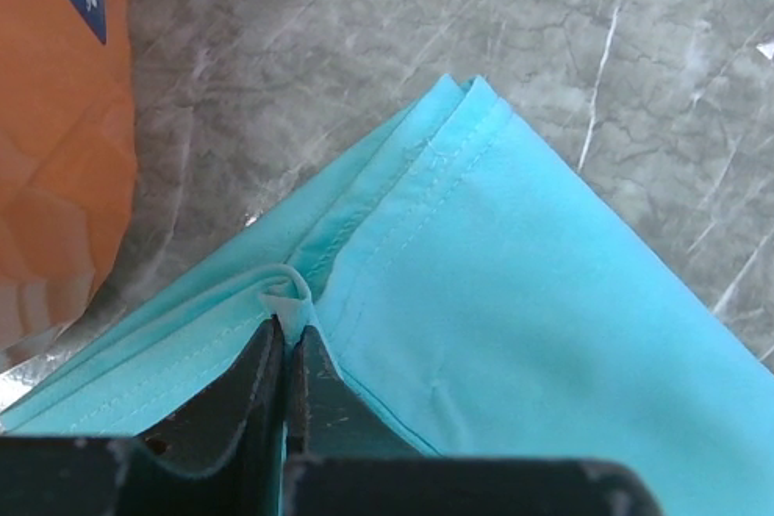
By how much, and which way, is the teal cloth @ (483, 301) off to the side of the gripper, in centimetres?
6.0 right

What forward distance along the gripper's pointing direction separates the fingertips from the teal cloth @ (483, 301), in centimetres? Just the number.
3.7

